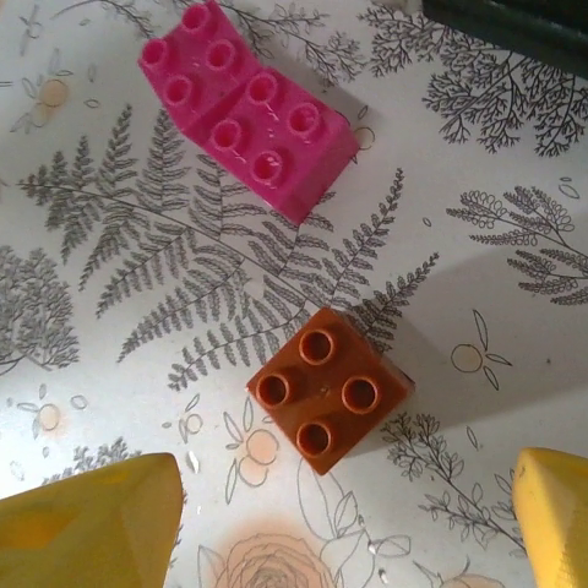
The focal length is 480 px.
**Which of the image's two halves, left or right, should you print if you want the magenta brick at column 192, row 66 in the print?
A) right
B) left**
B

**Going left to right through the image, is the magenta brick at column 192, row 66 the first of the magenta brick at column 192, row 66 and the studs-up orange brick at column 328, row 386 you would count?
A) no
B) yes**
B

